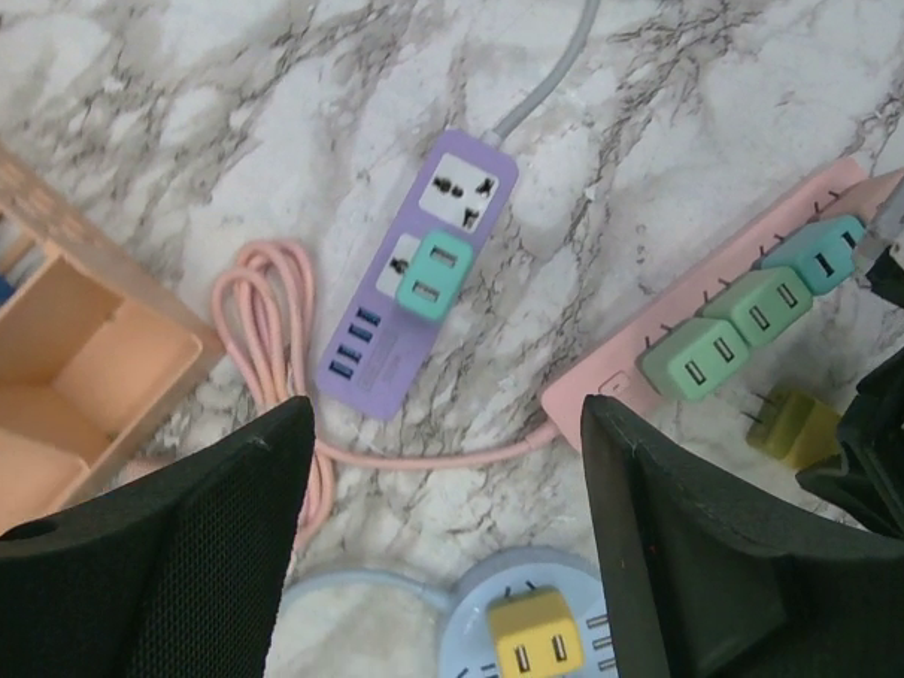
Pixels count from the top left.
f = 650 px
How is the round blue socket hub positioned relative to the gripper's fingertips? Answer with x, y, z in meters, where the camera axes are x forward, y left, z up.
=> [0.196, -0.028, -0.113]
